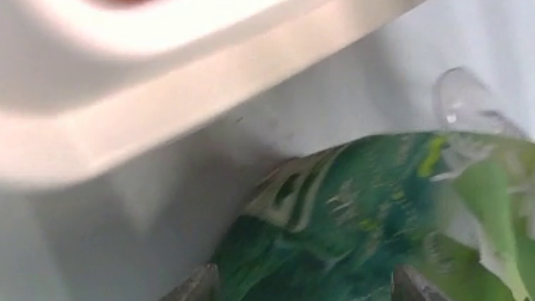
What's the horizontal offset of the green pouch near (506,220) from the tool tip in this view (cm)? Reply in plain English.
The horizontal offset in the image from the tool tip to the green pouch near (506,220) is 8.2 centimeters to the right.
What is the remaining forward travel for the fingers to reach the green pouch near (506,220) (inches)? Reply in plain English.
Depth-wise, along the approach, the green pouch near (506,220) lies in front of the fingers by 2.3 inches.
